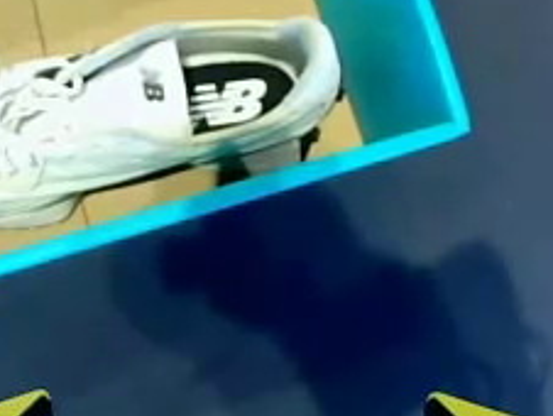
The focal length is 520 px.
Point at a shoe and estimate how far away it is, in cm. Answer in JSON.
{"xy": [123, 118], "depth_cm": 26.1}
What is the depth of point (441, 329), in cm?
38.8
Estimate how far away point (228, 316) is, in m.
0.37
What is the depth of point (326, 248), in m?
0.38
